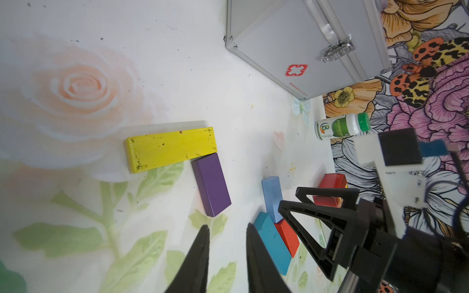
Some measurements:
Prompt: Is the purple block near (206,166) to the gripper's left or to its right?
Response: Left, no doubt.

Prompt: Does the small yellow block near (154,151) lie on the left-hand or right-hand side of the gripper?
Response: Hmm, left.

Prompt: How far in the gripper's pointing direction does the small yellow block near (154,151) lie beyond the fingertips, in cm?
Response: It's 6.7 centimetres.

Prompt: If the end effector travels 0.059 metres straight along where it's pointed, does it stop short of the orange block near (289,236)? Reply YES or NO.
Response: YES

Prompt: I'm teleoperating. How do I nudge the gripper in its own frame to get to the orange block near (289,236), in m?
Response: Shift 0.097 metres to the right, 0.160 metres down and 0.110 metres forward.

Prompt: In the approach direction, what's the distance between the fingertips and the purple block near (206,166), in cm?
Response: Estimated 8.9 centimetres.

